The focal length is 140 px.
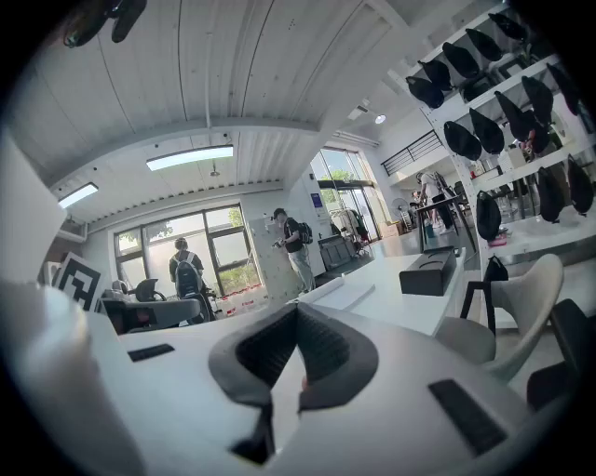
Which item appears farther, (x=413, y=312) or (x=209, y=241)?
(x=209, y=241)

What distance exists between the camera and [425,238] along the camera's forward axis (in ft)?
7.41

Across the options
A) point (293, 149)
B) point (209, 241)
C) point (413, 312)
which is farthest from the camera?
point (209, 241)

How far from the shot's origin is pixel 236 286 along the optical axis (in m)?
3.09

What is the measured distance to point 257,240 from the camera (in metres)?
2.78

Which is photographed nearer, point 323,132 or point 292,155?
point 323,132

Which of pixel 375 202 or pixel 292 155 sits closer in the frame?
pixel 292 155

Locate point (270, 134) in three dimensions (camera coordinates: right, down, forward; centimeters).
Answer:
(-44.0, -166.2, 199.0)

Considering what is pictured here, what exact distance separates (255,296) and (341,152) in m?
6.31

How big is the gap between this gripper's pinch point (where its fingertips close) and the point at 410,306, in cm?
39.6

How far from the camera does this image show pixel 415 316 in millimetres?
253

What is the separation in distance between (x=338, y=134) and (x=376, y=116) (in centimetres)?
203.1

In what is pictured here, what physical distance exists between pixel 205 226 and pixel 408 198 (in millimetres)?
8156

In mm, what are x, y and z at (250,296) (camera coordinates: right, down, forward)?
(-966, 1233, 2662)

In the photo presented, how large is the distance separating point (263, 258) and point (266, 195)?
1.68 metres

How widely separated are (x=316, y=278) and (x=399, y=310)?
2.75 meters

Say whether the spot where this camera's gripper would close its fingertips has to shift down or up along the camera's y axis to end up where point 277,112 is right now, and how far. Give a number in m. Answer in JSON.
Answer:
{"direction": "up", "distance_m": 1.785}

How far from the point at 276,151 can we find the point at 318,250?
2.26 metres

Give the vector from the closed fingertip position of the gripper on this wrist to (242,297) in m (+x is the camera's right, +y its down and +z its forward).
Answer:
(-1.103, 1.190, 2.506)

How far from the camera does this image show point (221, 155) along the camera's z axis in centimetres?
162.6

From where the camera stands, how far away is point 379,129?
17.137 feet

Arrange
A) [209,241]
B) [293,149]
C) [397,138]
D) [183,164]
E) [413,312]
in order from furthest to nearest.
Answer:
[397,138] > [209,241] > [293,149] > [183,164] > [413,312]

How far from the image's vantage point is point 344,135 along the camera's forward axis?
502.0 centimetres

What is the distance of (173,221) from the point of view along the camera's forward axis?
9.219 ft

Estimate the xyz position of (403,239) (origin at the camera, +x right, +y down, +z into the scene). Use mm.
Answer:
(3045, 104, 3483)

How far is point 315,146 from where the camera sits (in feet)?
7.30

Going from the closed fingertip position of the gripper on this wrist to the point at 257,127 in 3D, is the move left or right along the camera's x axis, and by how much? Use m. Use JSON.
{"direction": "left", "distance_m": 0.522}
